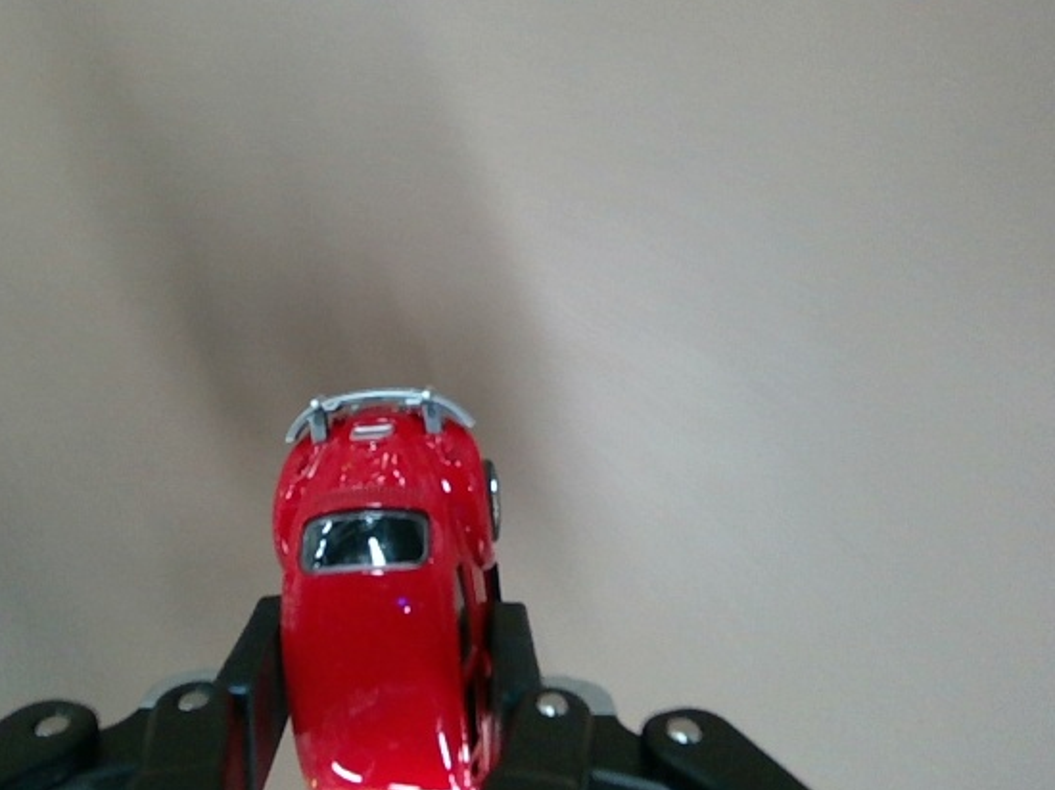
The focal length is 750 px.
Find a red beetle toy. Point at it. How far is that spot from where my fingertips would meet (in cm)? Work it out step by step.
Where the fingertips would meet: pixel (397, 645), depth ≈ 16.4 cm
Red beetle toy: pixel (388, 505), depth ≈ 13.5 cm
Ahead = object depth - fingertip depth = 13.5 - 16.4 = -2.9 cm
Right of the fingertips ≈ 0.0 cm
Down from the fingertips ≈ -3.6 cm
Total distance = sqrt(ahead^2 + right^2 + down^2) = sqrt((-2.9)^2 + 0.0^2 + (-3.6)^2) = 4.6 cm
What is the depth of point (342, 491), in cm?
13.9
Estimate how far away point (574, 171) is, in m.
0.235
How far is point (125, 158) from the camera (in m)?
0.243
